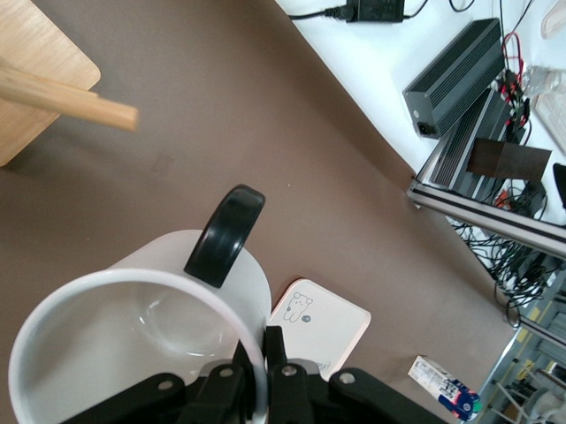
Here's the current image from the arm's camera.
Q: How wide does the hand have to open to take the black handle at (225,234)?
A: Roughly 1.7 cm.
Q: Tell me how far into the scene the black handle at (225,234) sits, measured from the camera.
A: It's about 13.9 cm away.
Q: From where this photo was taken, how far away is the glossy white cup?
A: The glossy white cup sits about 19.2 cm away.
